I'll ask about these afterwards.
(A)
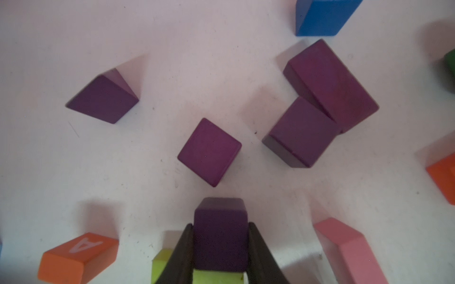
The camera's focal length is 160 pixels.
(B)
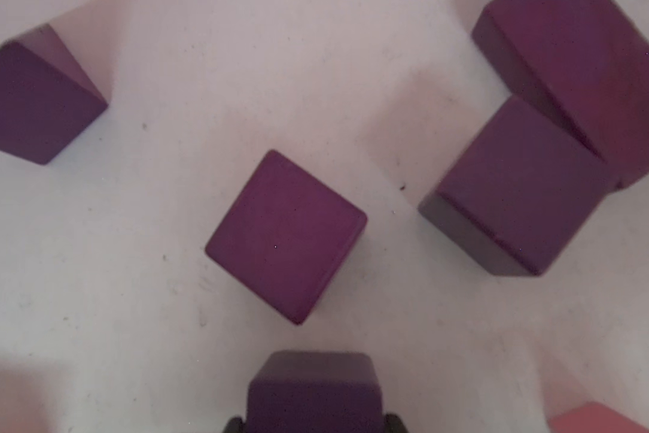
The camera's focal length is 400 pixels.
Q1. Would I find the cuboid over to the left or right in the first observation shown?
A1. right

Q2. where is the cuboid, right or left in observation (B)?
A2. right

